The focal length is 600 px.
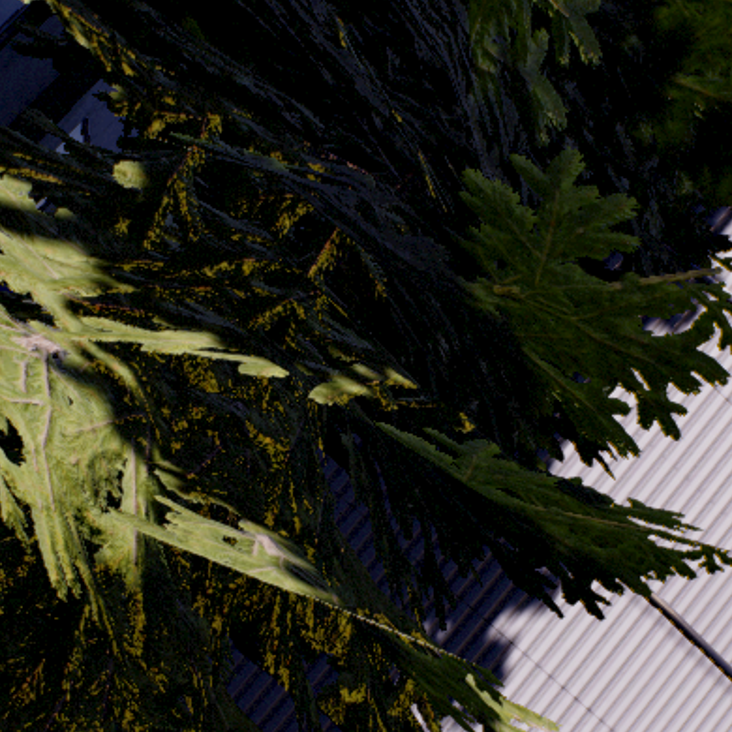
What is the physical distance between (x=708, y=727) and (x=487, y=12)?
24.1 feet

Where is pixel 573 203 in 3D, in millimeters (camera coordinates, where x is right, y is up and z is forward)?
(702, 537, 2235)

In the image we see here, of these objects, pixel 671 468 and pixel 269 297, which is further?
pixel 671 468

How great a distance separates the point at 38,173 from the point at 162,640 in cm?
294

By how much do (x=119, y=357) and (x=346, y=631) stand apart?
198 cm

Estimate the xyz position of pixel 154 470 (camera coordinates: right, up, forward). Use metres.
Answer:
(-0.97, -0.48, 2.63)

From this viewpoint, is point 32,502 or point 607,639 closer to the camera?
point 32,502

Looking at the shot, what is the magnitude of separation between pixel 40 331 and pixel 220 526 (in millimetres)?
1065

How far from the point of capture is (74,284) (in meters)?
2.87

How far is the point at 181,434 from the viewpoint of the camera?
3.18 m

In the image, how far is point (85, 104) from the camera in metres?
12.4

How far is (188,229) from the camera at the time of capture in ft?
11.4

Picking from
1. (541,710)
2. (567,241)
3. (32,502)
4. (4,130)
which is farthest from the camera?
(541,710)

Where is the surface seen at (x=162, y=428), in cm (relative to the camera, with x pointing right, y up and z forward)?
(-104, -33, 295)

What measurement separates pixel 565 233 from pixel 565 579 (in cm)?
156

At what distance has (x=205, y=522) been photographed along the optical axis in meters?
2.20

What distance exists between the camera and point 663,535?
10.5 feet

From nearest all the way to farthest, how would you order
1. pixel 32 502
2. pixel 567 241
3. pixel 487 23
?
pixel 32 502, pixel 567 241, pixel 487 23

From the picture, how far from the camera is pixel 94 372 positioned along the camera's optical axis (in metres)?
2.49

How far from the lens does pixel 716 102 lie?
12.3 ft

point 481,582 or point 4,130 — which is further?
point 481,582

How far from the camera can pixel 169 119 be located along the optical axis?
148 inches

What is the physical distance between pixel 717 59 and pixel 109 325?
3.45 m
